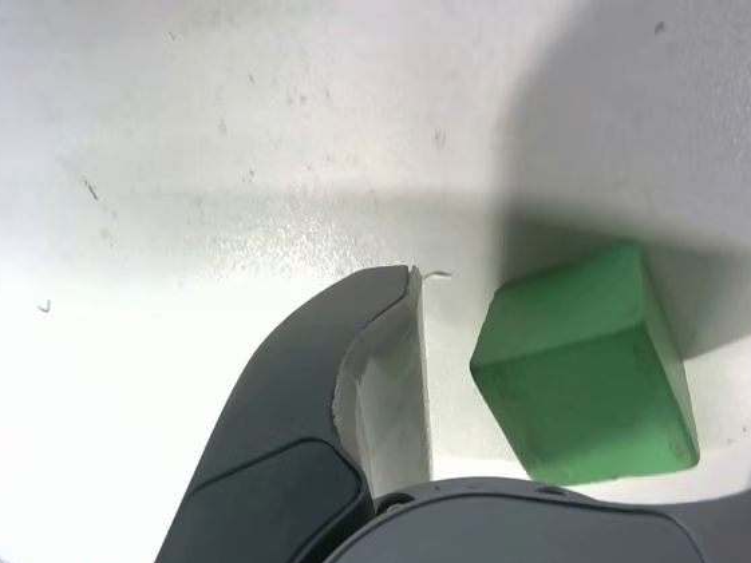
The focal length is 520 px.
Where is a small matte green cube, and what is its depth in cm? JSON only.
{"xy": [588, 363], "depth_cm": 10.5}
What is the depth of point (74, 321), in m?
0.22
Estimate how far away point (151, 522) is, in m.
0.30
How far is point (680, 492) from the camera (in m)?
0.17
